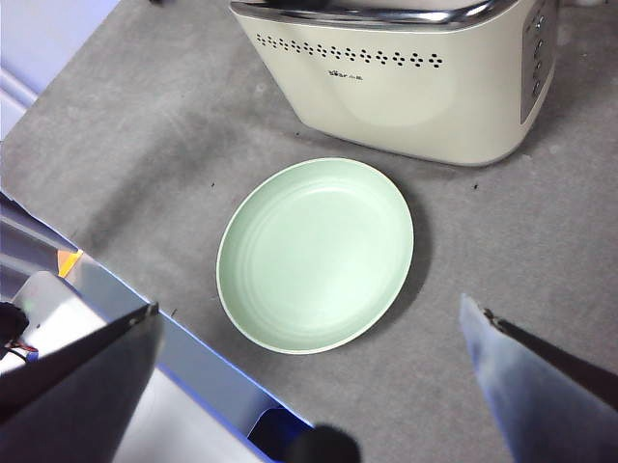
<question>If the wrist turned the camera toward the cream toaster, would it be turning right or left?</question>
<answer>Right.</answer>
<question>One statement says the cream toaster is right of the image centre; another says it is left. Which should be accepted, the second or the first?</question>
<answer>The first.</answer>
